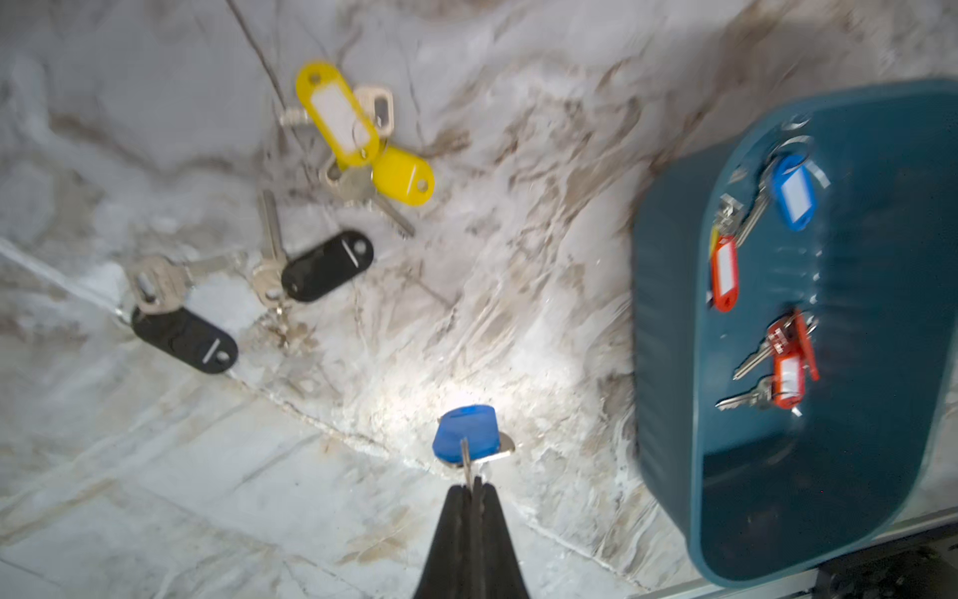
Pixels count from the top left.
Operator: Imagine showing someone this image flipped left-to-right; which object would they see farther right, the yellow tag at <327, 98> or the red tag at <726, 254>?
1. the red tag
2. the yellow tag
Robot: 2. the yellow tag
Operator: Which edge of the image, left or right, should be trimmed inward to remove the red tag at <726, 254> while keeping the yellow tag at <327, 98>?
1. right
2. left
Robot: 1. right
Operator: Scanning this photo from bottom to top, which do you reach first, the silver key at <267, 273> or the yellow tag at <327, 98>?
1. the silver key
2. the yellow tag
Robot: 1. the silver key
